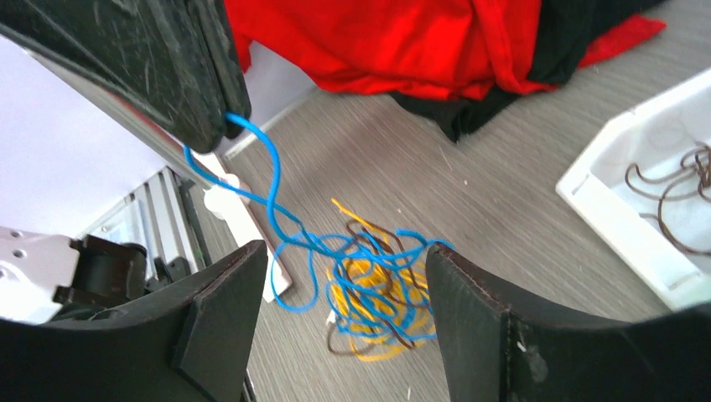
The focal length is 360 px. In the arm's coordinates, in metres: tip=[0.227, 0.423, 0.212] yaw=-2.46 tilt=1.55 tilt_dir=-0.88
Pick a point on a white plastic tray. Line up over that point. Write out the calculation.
White plastic tray: pixel (655, 131)
Spot straight below the gripper: (343, 249)
Offset right in the picture ~ 0.198 m
Offset up in the picture ~ 0.131 m
Picture right, in the arm's axes = (cos(yaw), sin(yaw)) = (cos(-2.46), sin(-2.46)) = (-0.777, -0.630)
Picture up, in the arm's axes = (-sin(yaw), cos(yaw)) = (0.630, -0.777)
Move = offset right * picture right + offset up * picture up = 0.198 * (-0.777, -0.630) + 0.131 * (0.630, -0.777) = (-0.071, -0.227) m
Goal = tip + move = (0.227, 0.423) + (-0.071, -0.227) = (0.156, 0.196) m
Length of the move = sqrt((-0.071)**2 + (-0.227)**2) = 0.238 m
Lined up already (within 0.02 m)? 0.238 >= 0.02, so no
